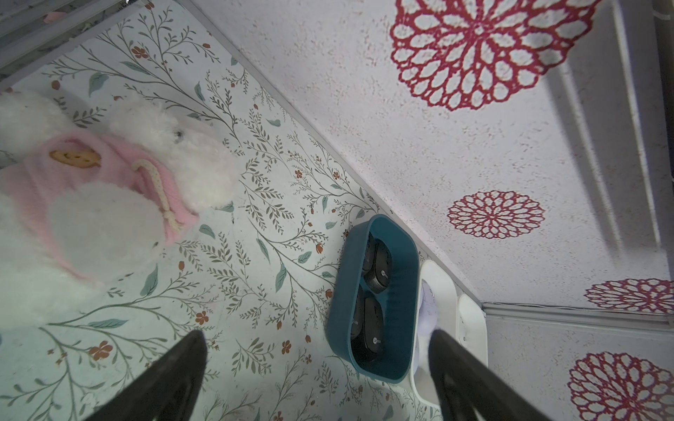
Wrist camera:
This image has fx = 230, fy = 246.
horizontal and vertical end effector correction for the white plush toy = Left by 112 millimetres / up by 39 millimetres
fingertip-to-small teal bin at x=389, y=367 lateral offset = Right by 118 millimetres
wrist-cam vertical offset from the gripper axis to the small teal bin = Down by 319 millimetres
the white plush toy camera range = 120 millimetres
